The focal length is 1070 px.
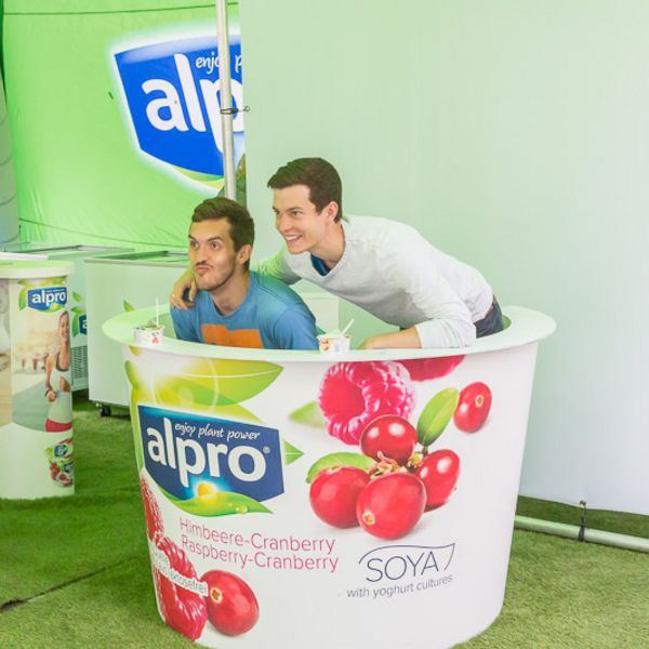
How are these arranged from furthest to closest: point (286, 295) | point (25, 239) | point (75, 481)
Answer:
point (25, 239) → point (75, 481) → point (286, 295)

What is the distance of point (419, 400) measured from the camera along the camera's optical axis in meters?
2.06

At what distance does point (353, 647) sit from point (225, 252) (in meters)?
0.88

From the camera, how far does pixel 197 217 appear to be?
237cm

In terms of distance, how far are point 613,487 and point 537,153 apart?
93 cm

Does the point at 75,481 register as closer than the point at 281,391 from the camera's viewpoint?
No

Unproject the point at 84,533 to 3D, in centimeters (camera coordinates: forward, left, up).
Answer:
(312, 70, -61)

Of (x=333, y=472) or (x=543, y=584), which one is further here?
(x=543, y=584)

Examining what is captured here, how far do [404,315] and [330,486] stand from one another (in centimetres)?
54

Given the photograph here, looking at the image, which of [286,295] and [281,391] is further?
[286,295]

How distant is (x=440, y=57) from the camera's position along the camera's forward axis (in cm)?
291

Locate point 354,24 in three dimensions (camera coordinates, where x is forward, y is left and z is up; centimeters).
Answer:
(302, -8, 85)

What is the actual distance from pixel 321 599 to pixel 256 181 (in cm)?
154

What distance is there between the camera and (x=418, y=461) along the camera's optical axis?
2.10 metres

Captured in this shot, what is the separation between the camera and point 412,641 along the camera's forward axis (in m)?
2.22

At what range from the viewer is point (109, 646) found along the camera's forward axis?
235 centimetres

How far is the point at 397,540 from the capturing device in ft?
6.99

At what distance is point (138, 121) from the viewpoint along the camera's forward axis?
4871mm

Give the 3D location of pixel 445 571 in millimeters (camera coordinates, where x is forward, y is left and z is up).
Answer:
(2213, -249, -510)

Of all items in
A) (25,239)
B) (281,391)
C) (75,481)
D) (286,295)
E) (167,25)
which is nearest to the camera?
(281,391)

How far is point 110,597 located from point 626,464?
1393mm

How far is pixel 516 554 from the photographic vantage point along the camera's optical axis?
2.86 meters

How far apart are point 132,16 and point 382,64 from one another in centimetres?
215
